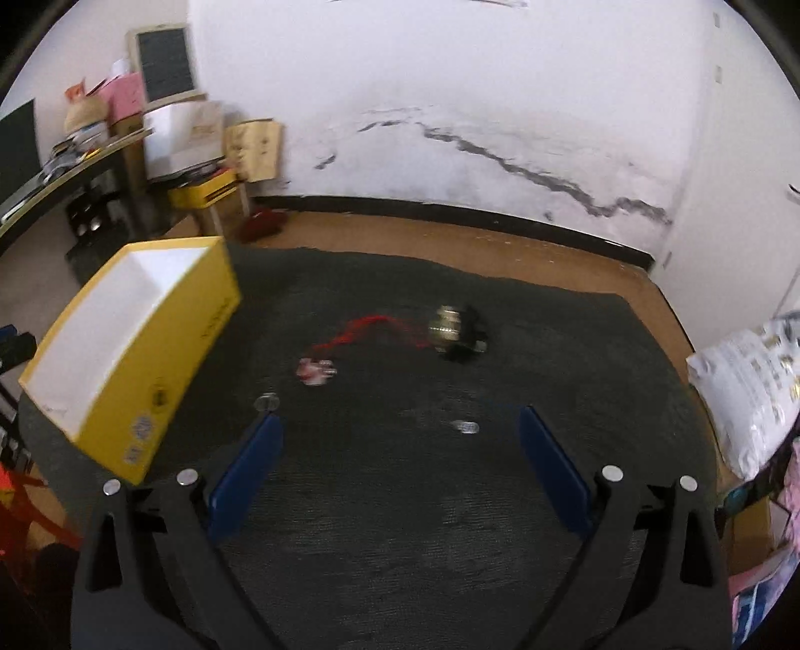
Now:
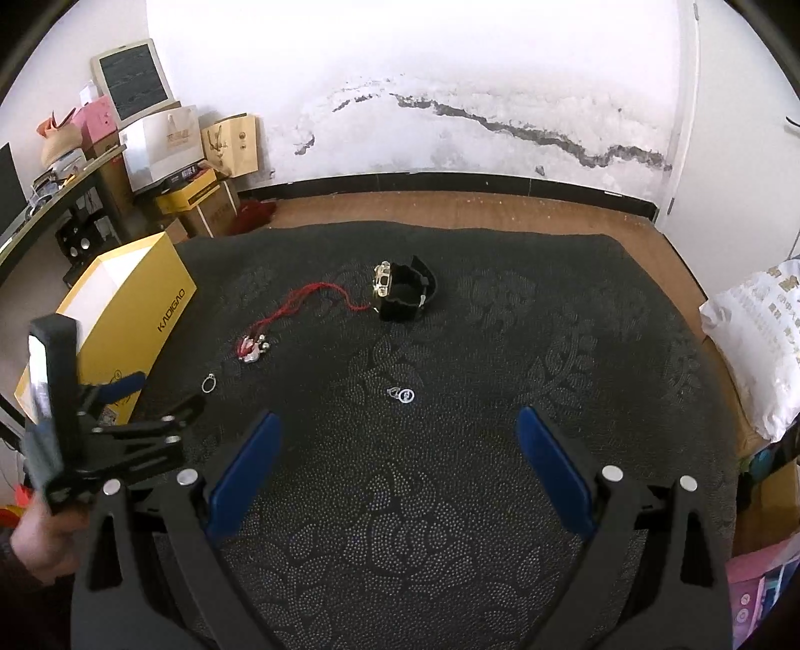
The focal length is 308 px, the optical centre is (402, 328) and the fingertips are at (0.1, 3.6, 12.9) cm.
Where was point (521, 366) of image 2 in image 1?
[557, 407]
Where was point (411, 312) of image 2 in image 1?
[471, 355]
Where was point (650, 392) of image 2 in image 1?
[650, 432]
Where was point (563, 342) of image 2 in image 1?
[587, 388]
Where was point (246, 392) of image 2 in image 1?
[311, 414]
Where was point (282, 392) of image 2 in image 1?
[352, 417]
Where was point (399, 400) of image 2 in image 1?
[465, 432]
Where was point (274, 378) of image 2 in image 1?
[340, 403]
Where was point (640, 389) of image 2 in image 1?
[643, 429]
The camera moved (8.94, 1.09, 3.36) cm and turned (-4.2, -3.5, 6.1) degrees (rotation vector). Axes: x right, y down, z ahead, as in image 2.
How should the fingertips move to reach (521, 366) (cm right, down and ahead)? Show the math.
In image 1: (557, 407)
Lens distortion: too large to triangulate
Depth ≈ 26.5 cm
Right of the camera ≈ 11.0 cm
Down from the camera ≈ 3.5 cm
Offset = (right, down, depth) − fingertips = (11.0, 3.5, 26.5) − (0.1, 3.6, 12.9) = (10.9, -0.1, 13.6) cm
Is that point where the fingertips would close? no
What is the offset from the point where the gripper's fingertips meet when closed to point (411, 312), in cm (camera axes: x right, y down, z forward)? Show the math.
In image 1: (471, 355)
Lens distortion: small
Corrected for the turn = (471, 355) rotated by (4.2, 3.5, -6.1) degrees = (492, 324)
Parallax in x = 492 − 411 = 81 px
Pixels from centre = 492 − 402 = 90 px
Depth = (focal length × move right − pixels from centre × move ahead) ÷ parallax = (308 × 8.94 − 90 × 3.36) ÷ 81 = (2753.52 − 302.4) ÷ 81 = 2451.12 ÷ 81 = 30.3 cm
Right of the camera = (x − centre x) × depth ÷ focal length = (411 − 402) × 30.3 ÷ 308 = 0.9 cm
Down from the camera = (y − centre y) × depth ÷ focal length = (312 − 328) × 30.3 ÷ 308 = -1.6 cm
Offset = (right, down, depth) − fingertips = (0.9, -1.6, 30.3) − (0.1, 3.6, 12.9) = (0.8, -5.2, 17.4) cm
Is that point where the fingertips would close? no
